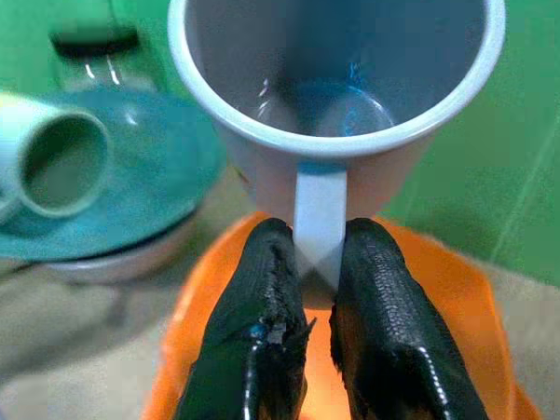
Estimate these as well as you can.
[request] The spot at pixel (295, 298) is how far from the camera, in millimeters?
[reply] The spot at pixel (295, 298) sits about 69 mm away.
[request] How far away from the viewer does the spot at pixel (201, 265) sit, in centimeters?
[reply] 23 cm from the camera.
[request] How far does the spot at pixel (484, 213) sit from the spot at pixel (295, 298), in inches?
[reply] About 10 in apart.
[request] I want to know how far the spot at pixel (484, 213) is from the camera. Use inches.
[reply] Maybe 11 in.
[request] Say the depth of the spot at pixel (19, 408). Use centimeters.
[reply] Maybe 24 cm.
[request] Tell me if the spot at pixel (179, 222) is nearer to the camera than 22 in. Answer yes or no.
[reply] Yes.
